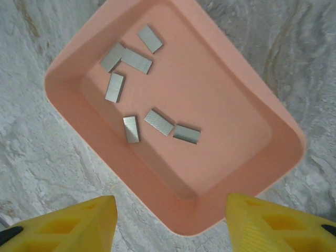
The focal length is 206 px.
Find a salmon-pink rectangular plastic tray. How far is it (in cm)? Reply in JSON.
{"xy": [220, 120], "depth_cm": 19.2}
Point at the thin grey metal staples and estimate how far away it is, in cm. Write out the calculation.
Pixel: (158, 122)
Edge pixels: (147, 114), (170, 131)
Span in pixels = sqrt((170 - 147)^2 + (131 - 114)^2) = 29 px
Actual span ≈ 2.7 cm
Distance from the camera = focal length * actual span / span in pixels = 206 * 2.7 / 29 = 19.2 cm
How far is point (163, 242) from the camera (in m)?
0.224
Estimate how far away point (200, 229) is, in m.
0.170
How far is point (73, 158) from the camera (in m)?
0.216
